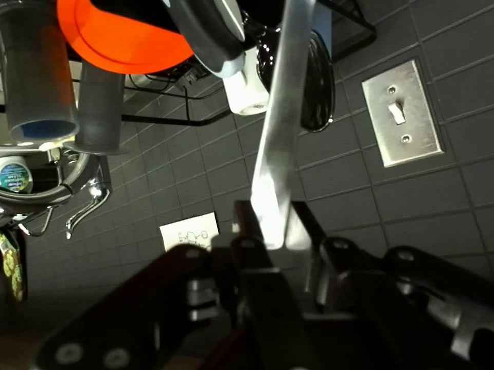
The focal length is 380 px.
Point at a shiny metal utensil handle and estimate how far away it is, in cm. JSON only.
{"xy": [277, 153], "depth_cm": 15.6}
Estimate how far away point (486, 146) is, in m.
0.39
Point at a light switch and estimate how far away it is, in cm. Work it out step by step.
Position in the image: (396, 99)
Edge pixels: (387, 70), (414, 160)
Size in pixels = √((414 − 387)² + (160 − 70)²) = 94 px
Real size ≈ 11.1 cm
Distance = focal length × real size ÷ size in pixels = 380 × 11.1 ÷ 94 = 44.9 cm
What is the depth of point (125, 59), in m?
0.43
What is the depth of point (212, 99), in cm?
64.7
